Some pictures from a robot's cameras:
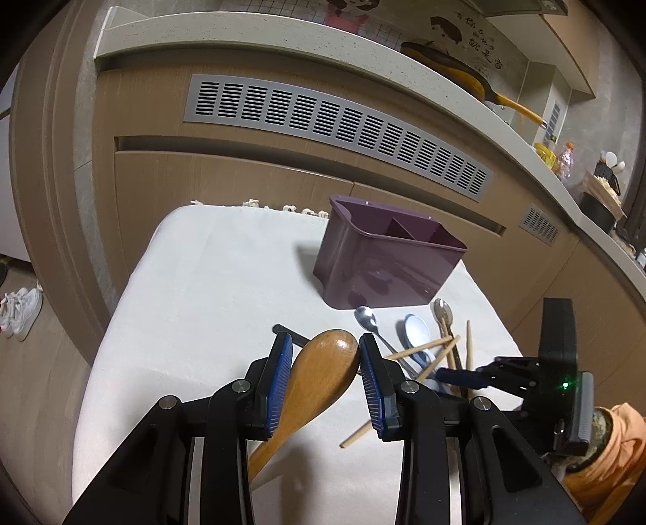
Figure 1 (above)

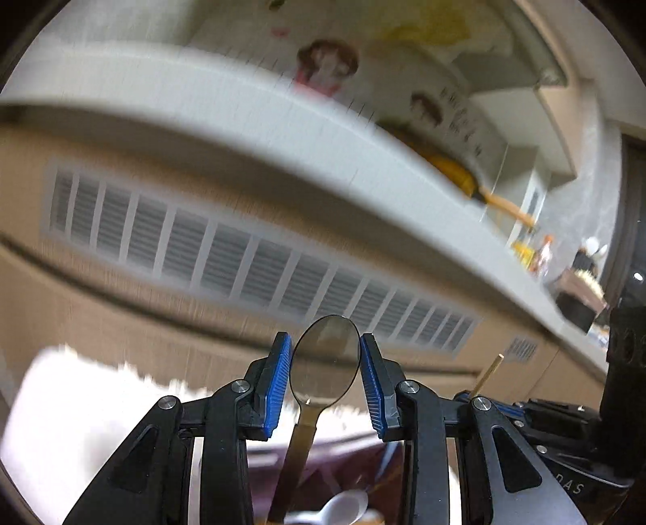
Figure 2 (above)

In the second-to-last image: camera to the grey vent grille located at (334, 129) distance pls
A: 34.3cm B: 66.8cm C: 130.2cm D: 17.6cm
A
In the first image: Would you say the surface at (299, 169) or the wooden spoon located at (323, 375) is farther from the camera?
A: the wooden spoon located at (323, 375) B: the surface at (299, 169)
B
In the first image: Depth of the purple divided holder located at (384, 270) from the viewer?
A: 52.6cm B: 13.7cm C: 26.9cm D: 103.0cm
C
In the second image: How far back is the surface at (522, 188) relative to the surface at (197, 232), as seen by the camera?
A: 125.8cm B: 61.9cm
B
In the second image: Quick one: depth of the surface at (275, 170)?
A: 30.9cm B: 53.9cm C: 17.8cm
C
